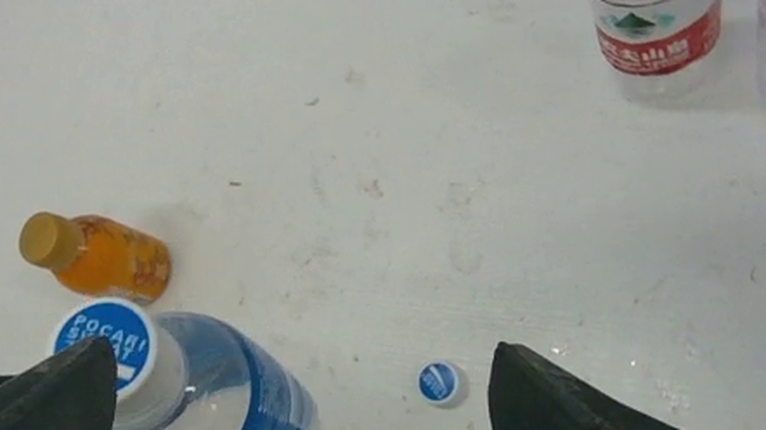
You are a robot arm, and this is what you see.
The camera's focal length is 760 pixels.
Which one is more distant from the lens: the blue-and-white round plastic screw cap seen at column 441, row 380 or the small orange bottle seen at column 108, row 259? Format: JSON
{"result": "small orange bottle"}
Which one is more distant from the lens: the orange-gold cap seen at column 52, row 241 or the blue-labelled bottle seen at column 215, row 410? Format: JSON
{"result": "orange-gold cap"}
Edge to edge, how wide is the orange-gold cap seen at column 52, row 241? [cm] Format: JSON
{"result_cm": 4.6}
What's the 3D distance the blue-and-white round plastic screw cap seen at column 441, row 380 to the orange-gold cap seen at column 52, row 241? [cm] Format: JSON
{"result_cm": 29.0}
